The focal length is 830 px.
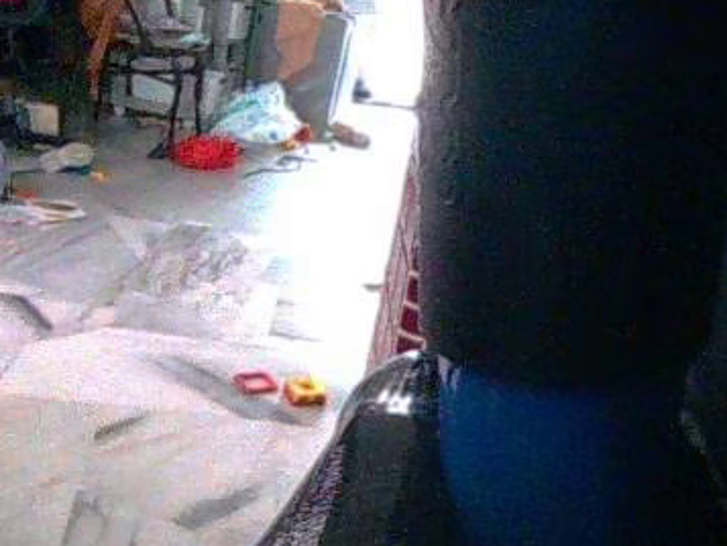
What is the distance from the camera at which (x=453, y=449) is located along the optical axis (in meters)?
0.065

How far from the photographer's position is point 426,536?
62mm

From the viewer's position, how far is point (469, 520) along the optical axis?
6.4 cm

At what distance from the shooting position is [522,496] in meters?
0.061

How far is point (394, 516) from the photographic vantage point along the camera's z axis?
62 mm

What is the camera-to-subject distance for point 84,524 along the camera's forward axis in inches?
49.59

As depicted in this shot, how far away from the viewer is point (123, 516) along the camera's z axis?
1282 mm
